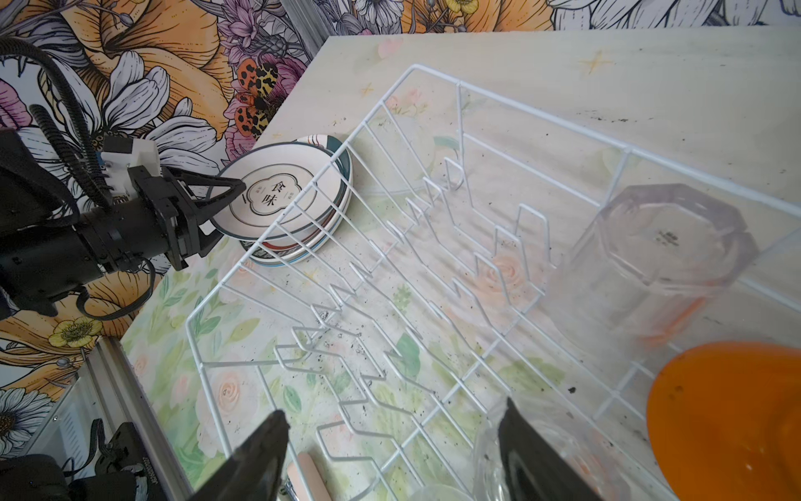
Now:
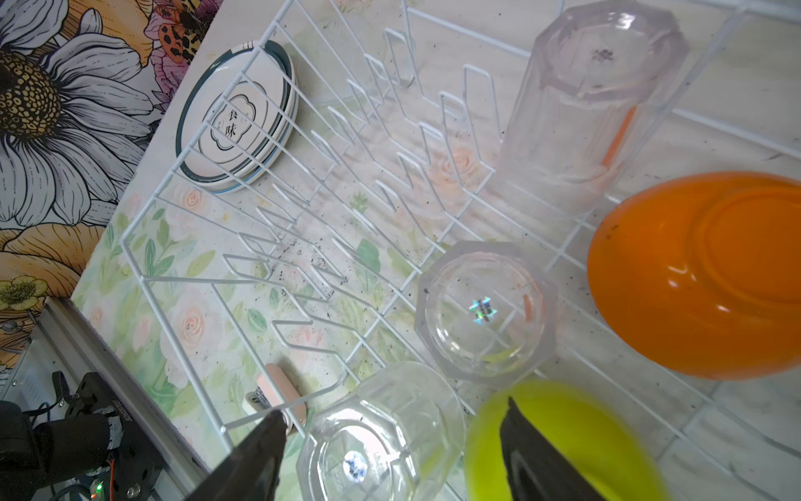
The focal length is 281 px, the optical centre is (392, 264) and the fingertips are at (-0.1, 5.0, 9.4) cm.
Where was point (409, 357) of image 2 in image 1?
[446, 476]
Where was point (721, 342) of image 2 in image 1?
out of view
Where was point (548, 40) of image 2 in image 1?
[610, 213]
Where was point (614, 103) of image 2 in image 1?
[681, 292]
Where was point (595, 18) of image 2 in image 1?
[657, 197]
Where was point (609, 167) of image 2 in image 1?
[672, 332]
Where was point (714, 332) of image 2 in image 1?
out of view
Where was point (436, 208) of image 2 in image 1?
[480, 316]
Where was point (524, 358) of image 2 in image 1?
out of view
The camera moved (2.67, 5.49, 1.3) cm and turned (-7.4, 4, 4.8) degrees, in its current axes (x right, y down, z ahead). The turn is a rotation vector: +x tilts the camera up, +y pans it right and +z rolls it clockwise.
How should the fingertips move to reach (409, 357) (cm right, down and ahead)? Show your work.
In image 1: (446, 476)
Lens distortion: small, but non-square pixels can throw off triangulation
Depth by eye ≈ 25.3 cm
Right of the camera ≈ 1.6 cm
Down from the camera ≈ 7.8 cm
From the fingertips = (right, down, depth) − fingertips = (1.6, 7.8, 25.3) − (-0.1, 5.0, 9.4) = (1.7, 2.8, 15.9) cm
Between the fingers? no
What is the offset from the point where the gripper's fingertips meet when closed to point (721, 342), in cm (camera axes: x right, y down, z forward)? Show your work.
In image 1: out of view, so can't triangulate
Depth by eye ≈ 14.7 cm
Right of the camera ≈ 17.3 cm
Down from the camera ≈ 3.8 cm
From the fingertips = (right, down, depth) − fingertips = (17.3, 3.8, 14.7) − (-0.1, 5.0, 9.4) = (17.4, -1.2, 5.3) cm
Between the fingers? no
